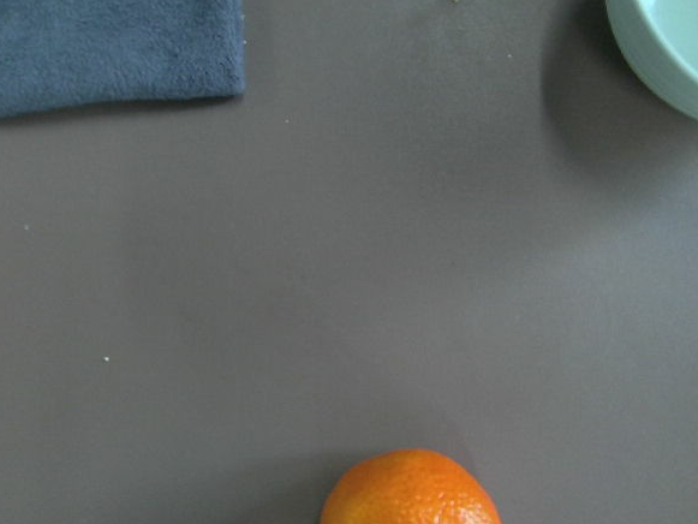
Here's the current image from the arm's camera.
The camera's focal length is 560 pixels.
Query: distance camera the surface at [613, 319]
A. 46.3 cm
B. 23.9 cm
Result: B.
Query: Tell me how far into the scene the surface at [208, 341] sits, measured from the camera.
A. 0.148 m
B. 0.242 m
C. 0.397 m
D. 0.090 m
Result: B.
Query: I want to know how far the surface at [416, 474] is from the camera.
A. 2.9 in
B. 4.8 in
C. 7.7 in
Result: C.
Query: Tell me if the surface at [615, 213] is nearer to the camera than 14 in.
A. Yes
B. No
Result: A.
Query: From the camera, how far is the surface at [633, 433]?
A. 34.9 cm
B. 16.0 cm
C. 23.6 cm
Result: C.
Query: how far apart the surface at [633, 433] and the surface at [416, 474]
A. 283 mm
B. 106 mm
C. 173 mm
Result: B.
